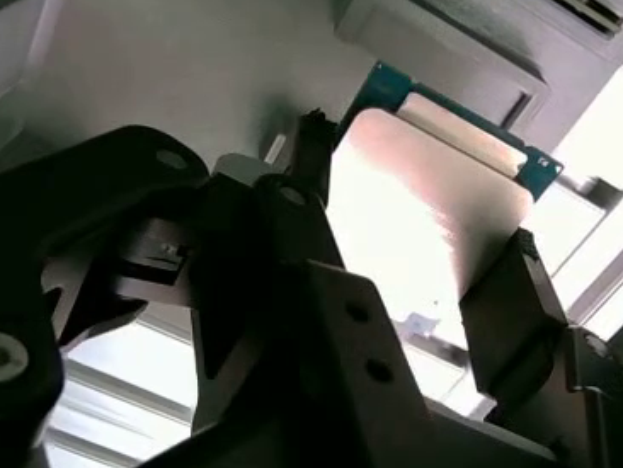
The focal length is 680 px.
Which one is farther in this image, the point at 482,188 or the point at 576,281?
the point at 576,281

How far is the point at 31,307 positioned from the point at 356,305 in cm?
3.9

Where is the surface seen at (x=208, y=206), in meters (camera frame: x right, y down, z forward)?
(-0.017, -0.004, 0.112)

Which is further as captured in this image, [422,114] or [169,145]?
[422,114]

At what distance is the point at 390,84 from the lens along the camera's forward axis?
140 mm

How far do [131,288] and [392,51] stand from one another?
10.0 cm

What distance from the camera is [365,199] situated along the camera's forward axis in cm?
14.1

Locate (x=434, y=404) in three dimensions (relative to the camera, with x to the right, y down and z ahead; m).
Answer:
(0.016, 0.022, 0.087)

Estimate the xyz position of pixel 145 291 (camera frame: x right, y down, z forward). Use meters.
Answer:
(-0.027, 0.009, 0.110)

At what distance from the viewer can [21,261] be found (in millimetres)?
79

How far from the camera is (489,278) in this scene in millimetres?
148

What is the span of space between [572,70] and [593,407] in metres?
0.117

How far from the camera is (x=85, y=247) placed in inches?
3.68

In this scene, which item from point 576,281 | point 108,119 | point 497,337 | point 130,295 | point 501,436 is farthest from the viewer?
point 576,281

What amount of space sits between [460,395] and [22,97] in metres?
0.183

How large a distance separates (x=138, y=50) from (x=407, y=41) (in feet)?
0.242

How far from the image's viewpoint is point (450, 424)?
3.30 inches

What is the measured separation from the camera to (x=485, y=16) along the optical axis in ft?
0.580

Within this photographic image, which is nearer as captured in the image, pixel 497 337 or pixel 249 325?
pixel 249 325

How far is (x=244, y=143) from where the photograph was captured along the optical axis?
0.202 metres

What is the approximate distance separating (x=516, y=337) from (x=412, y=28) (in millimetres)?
84

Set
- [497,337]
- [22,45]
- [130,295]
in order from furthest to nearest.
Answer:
[22,45], [497,337], [130,295]

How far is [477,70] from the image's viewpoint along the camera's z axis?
17.4cm
